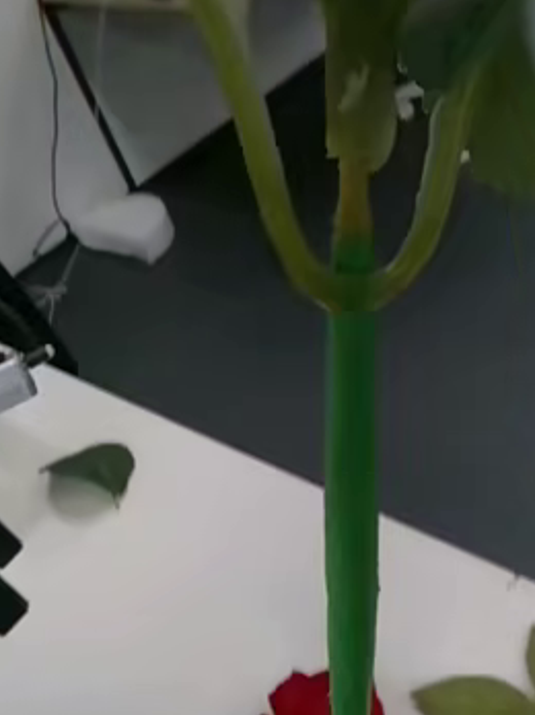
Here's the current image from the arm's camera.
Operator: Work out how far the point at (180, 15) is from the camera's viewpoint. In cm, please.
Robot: 274.4 cm.
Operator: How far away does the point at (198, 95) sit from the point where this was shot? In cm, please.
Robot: 291.8 cm.
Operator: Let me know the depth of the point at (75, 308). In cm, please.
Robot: 242.4 cm.
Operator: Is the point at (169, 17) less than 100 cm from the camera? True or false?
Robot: False.
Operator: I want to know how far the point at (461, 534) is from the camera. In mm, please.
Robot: 1450 mm.
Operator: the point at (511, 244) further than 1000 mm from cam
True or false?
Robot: True.
